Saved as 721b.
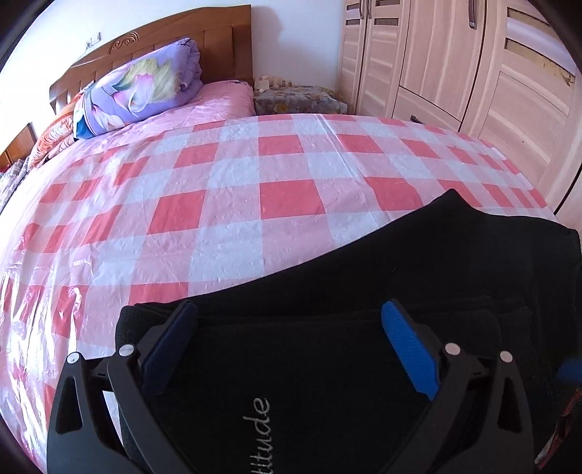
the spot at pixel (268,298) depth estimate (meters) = 0.123
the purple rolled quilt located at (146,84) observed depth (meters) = 0.645
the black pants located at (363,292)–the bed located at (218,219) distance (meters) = 0.139
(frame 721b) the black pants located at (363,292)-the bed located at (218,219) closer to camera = black pants
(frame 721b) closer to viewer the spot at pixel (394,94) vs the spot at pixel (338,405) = spot at pixel (338,405)
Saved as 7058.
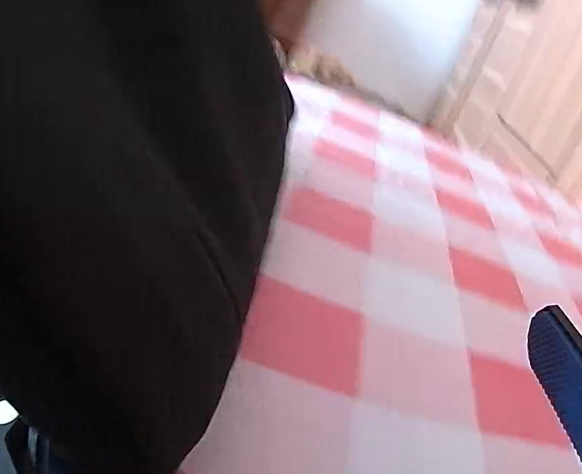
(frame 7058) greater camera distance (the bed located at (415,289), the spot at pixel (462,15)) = spot at pixel (462,15)
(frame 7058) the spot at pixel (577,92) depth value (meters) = 0.697
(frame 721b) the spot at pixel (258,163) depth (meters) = 0.254
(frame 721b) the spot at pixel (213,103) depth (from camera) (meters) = 0.797
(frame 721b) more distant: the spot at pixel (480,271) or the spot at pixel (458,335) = spot at pixel (480,271)
